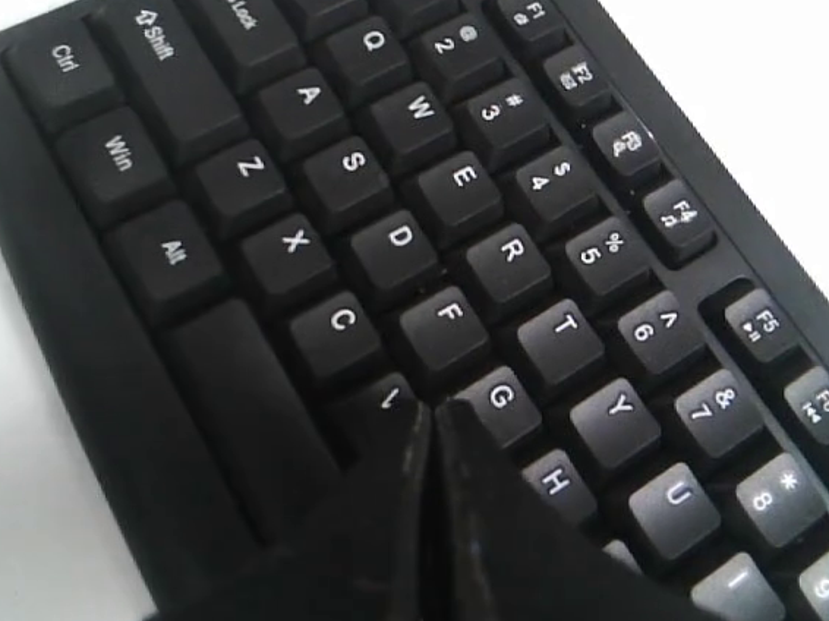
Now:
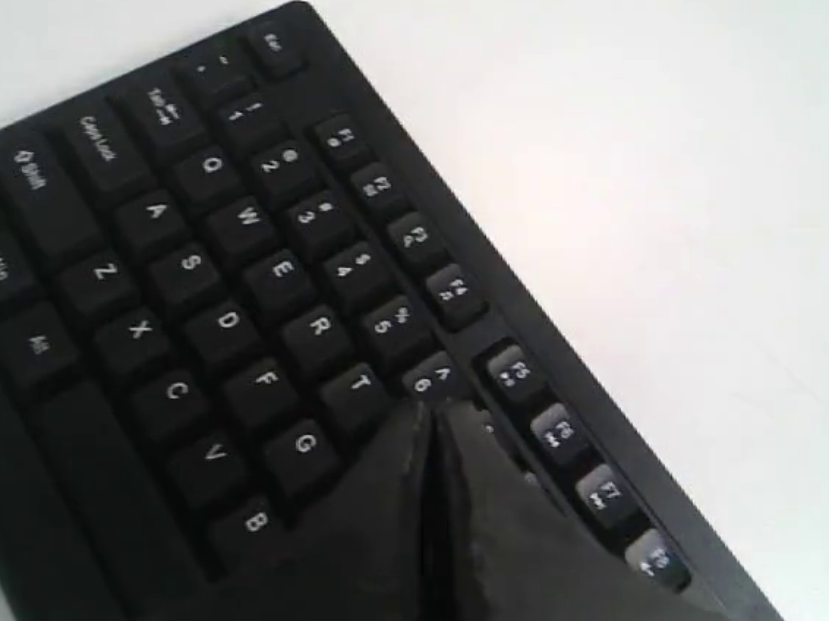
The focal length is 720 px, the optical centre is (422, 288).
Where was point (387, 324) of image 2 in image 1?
[595, 253]
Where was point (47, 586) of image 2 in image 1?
[185, 555]
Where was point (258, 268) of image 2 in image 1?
[434, 174]
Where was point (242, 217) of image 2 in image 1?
[412, 108]
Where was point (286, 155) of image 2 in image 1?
[463, 33]
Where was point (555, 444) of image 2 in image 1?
[816, 418]
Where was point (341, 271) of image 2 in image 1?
[536, 183]
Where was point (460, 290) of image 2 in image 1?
[686, 215]
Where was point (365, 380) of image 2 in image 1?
[570, 321]
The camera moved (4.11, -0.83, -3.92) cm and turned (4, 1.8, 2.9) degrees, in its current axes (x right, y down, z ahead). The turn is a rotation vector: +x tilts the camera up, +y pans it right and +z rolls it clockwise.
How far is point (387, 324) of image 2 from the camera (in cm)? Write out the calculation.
Match in image 1: (595, 253)
Lens distortion: small
Without the rotation = (595, 253) rotated by (-4, -1.8, -2.9) degrees = (570, 295)
Shift in x = 570 - 387 = 183 px
Pixels from centre = 570 - 422 = 148 px
Depth = (focal length * move right - pixels from centre * move ahead) / shift = (720 * 4.11 - 148 * (-3.92)) / 183 = (2959.2 - (-580.16)) / 183 = 3539.36 / 183 = 19.3 cm
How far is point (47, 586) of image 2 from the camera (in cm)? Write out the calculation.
Match in image 1: (185, 555)
Lens distortion: small
Without the rotation = (185, 555) rotated by (-4, -1.8, -2.9) degrees = (168, 630)
Shift in x = 168 - 47 = 121 px
Pixels from centre = 168 - 422 = -254 px
Depth = (focal length * move right - pixels from centre * move ahead) / shift = (720 * 4.11 - (-254) * (-3.92)) / 121 = (2959.2 - 995.68) / 121 = 1963.52 / 121 = 16.2 cm
